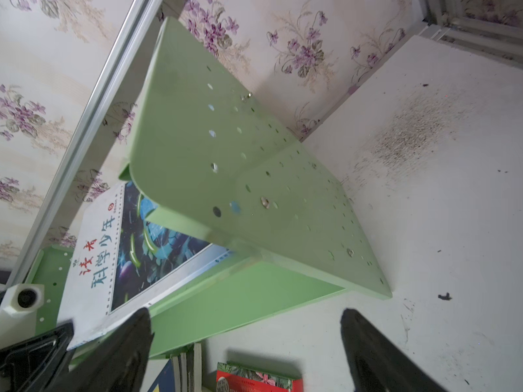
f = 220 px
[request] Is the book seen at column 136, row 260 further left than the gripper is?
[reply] yes
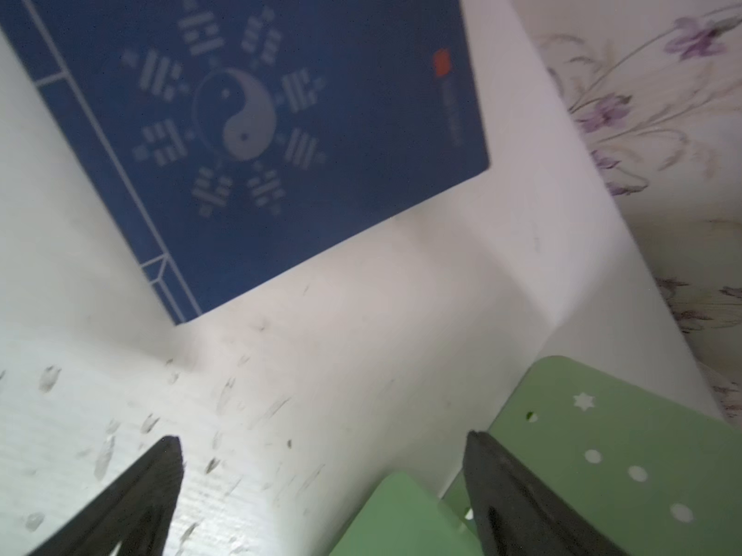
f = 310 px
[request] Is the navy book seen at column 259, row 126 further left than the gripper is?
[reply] yes
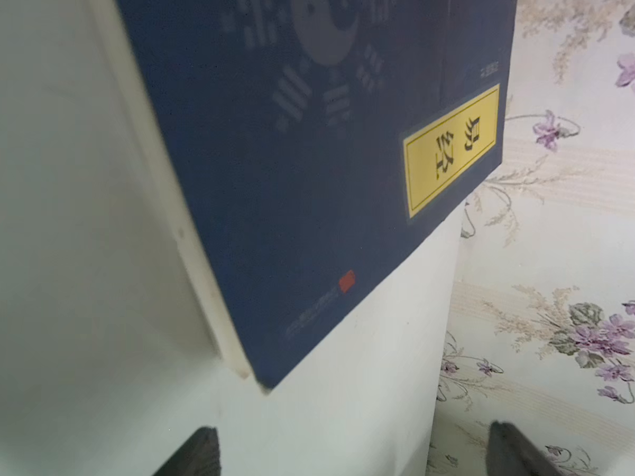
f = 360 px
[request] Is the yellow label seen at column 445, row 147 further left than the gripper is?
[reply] no
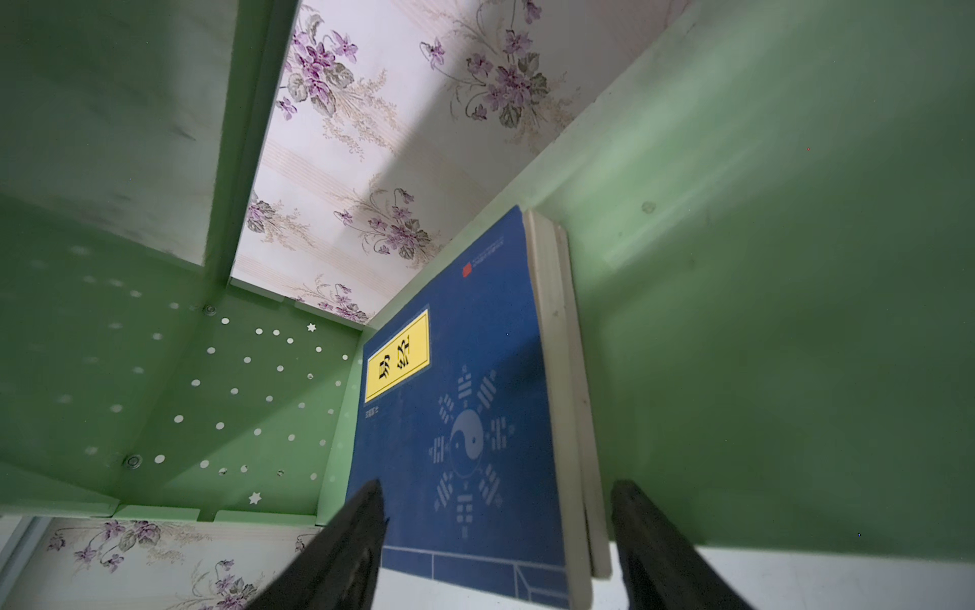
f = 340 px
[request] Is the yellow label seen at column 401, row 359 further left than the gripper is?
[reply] yes
